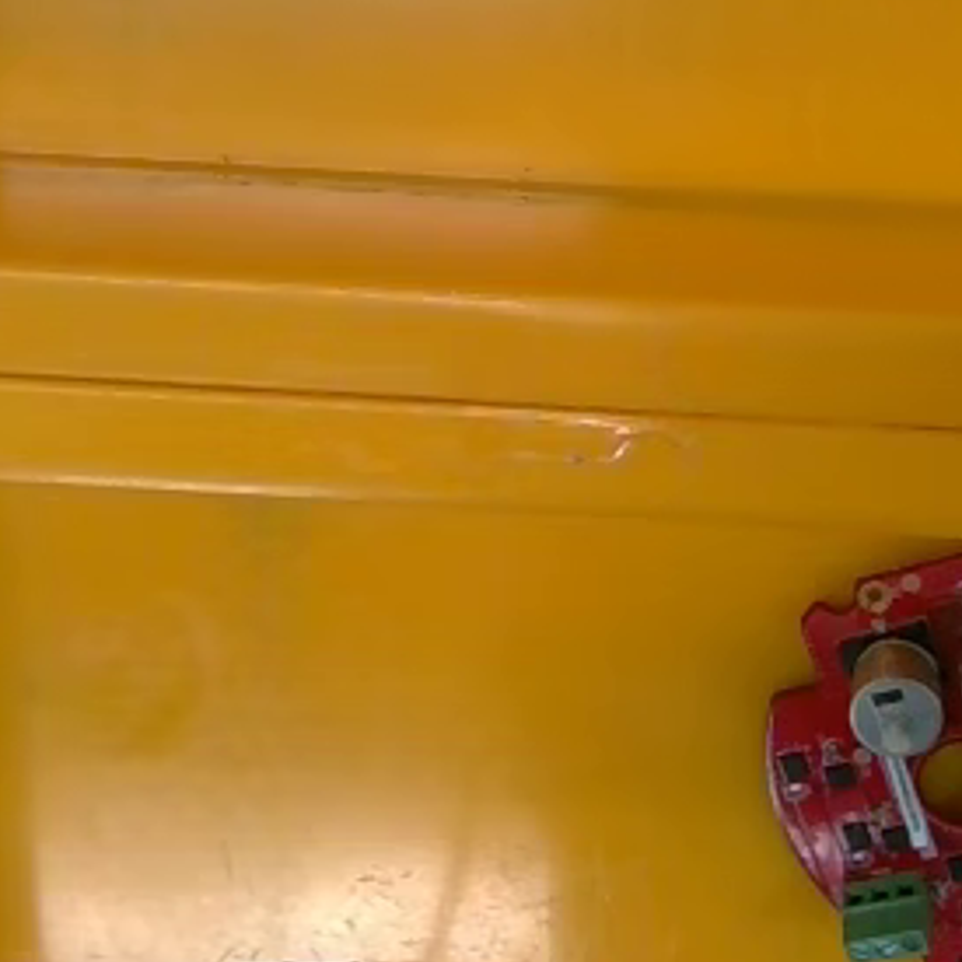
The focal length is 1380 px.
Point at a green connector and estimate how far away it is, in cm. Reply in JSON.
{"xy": [893, 918], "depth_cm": 25.6}
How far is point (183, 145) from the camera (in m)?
0.236
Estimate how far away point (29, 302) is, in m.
0.177
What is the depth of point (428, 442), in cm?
18.1
